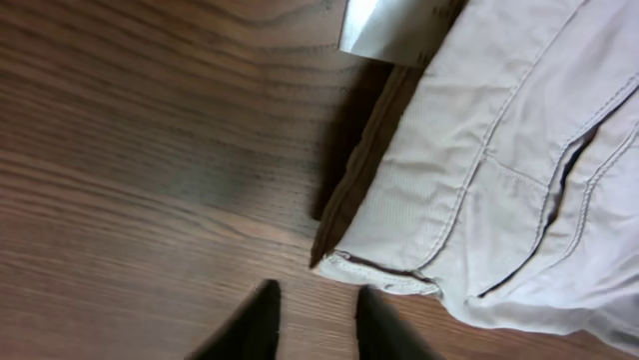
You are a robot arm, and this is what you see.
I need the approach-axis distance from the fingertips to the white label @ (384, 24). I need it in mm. 89 millimeters
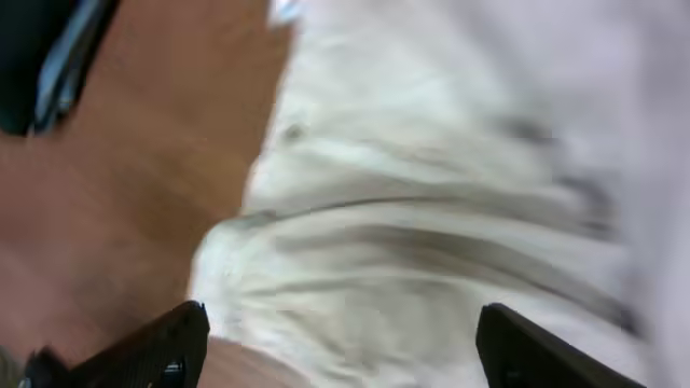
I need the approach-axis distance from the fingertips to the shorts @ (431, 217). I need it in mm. 184 millimeters
